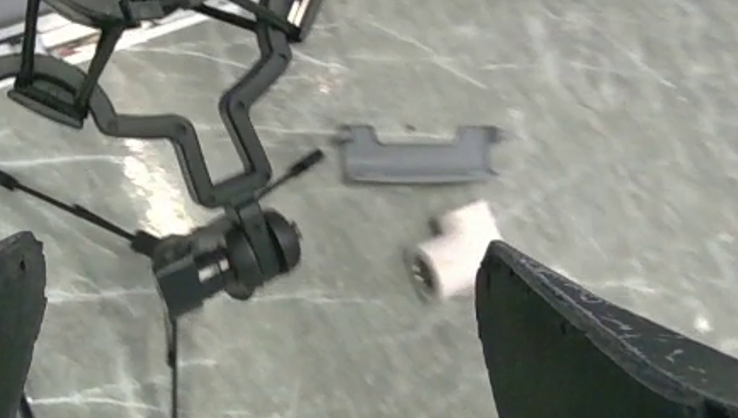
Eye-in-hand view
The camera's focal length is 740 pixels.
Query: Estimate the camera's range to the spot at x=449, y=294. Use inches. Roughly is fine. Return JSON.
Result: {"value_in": 18}
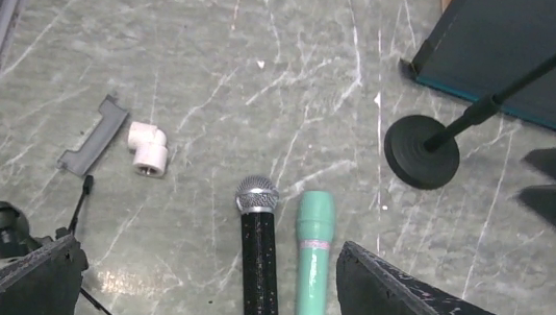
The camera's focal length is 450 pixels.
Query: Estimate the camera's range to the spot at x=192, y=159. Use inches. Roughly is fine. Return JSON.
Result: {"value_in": 22}
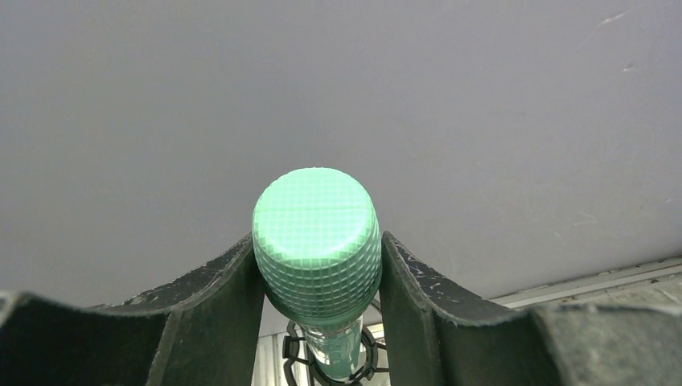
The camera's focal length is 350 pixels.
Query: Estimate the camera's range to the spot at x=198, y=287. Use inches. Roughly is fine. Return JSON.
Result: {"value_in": 3}
